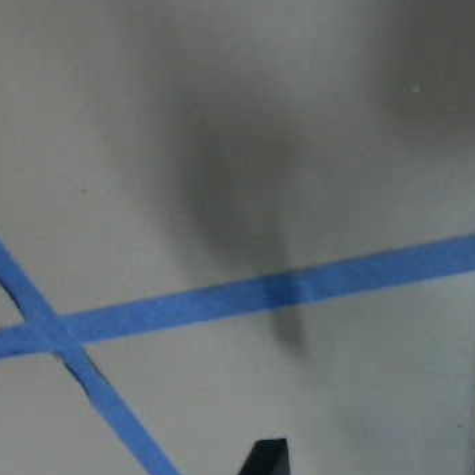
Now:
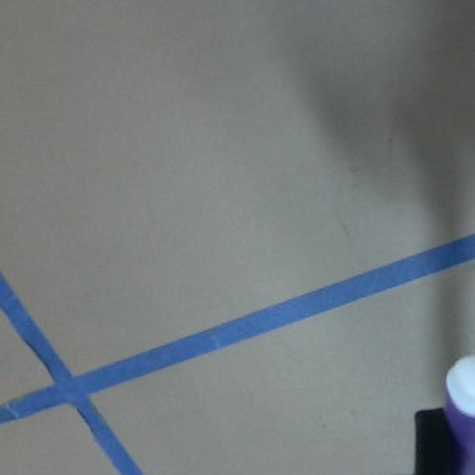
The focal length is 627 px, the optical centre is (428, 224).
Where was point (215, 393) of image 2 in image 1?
[293, 364]
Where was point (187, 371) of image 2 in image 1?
[250, 329]
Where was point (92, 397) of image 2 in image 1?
[89, 348]
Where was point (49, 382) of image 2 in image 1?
[17, 320]
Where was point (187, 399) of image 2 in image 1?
[245, 368]
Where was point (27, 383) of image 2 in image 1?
out of view
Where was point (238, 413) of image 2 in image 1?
[326, 395]
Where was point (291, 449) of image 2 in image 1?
[398, 450]
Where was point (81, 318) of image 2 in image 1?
[72, 228]
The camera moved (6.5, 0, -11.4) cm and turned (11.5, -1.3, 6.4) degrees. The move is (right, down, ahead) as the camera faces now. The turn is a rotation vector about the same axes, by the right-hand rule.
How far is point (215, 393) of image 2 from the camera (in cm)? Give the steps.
In image 1: (293, 364)
Lens distortion: small
With the camera's turn undone = (293, 364) rotated by (-11.5, 1.3, -6.4) degrees = (324, 518)
Parallax in y = 518 − 393 = 125 px
Pixels from centre = 518 − 224 = 294 px
Depth = (focal length × move down − pixels from centre × move ahead) ÷ parallax = (627 × 0 − 294 × (-11.4)) ÷ 125 = (0 − (-3351.6)) ÷ 125 = 3351.6 ÷ 125 = 26.8 cm
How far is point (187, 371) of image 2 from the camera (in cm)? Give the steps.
In image 1: (250, 329)
Lens distortion: small
With the camera's turn undone = (250, 329) rotated by (-11.5, 1.3, -6.4) degrees = (276, 483)
Parallax in y = 483 − 371 = 112 px
Pixels from centre = 483 − 224 = 259 px
Depth = (focal length × move down − pixels from centre × move ahead) ÷ parallax = (627 × 0 − 259 × (-11.4)) ÷ 112 = (0 − (-2952.6)) ÷ 112 = 2952.6 ÷ 112 = 26.4 cm
